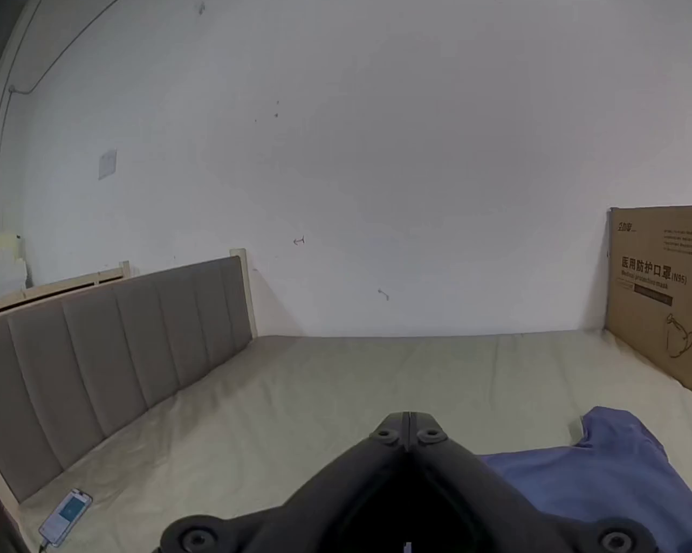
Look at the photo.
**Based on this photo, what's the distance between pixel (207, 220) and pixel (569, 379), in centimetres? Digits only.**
151.4

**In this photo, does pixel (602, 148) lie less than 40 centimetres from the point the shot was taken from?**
no

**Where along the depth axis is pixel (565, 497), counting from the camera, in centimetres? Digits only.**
29.5

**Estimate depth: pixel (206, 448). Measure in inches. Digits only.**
21.9

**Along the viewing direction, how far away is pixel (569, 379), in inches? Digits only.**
24.8

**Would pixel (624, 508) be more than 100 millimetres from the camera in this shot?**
yes

